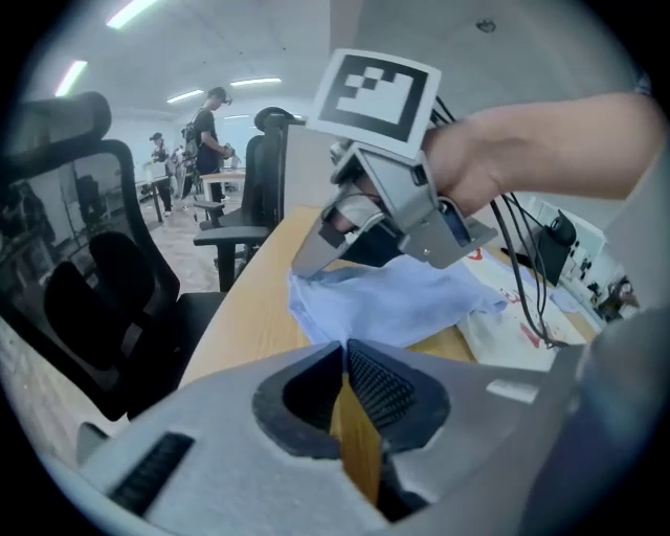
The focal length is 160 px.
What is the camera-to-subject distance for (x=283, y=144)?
1.239ft

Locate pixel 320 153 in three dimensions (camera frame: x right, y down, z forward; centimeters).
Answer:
(-5.9, -32.4, 40.1)

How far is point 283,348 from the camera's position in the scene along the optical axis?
11.0 centimetres

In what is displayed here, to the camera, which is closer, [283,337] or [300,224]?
[283,337]

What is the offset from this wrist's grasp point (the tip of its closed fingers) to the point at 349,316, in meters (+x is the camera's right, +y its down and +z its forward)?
(-0.001, -0.008, 0.025)

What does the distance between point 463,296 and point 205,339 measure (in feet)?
0.888

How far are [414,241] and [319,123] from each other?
117 millimetres

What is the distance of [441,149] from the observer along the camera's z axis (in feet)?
0.318

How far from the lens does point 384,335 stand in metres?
0.128

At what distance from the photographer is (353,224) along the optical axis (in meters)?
0.123

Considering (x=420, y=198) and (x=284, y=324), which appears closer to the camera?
(x=420, y=198)

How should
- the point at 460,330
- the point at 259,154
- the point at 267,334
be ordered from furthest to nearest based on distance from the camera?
the point at 259,154, the point at 460,330, the point at 267,334

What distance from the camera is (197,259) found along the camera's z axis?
1.289 m

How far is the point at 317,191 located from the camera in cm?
46.2

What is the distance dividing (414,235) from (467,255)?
0.391 meters

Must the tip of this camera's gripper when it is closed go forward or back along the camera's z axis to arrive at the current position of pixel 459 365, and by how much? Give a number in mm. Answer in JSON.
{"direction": "back", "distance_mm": 61}

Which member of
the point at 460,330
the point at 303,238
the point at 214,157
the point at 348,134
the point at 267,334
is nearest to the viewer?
the point at 348,134

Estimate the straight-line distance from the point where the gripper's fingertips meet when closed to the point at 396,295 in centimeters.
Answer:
8.3

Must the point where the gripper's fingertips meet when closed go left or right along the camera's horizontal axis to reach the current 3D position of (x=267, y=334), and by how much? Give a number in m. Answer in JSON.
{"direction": "left", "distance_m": 0.069}

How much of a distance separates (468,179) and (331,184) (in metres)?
0.417

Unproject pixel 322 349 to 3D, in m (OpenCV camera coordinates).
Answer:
(-0.009, 0.042, 0.073)

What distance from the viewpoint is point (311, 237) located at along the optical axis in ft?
0.423

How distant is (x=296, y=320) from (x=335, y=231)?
85mm

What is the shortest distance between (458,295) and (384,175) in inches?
6.63

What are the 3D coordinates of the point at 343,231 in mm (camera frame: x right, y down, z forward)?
(2, -27, 126)

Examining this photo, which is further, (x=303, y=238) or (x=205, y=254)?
(x=205, y=254)

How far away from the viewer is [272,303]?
14.6 cm
